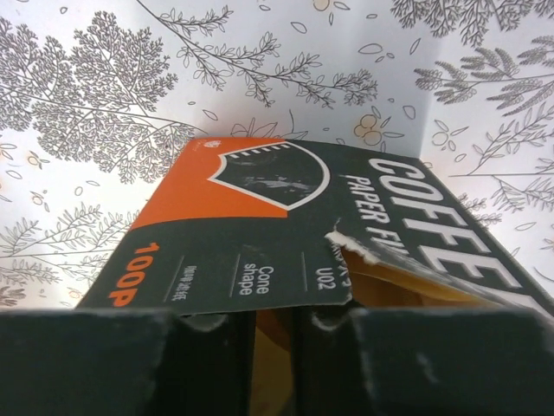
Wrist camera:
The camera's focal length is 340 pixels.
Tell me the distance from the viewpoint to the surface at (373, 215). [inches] approximately 4.4 inches
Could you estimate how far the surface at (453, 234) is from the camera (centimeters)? approximately 10.6 centimeters
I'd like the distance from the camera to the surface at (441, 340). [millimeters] approximately 32 millimeters
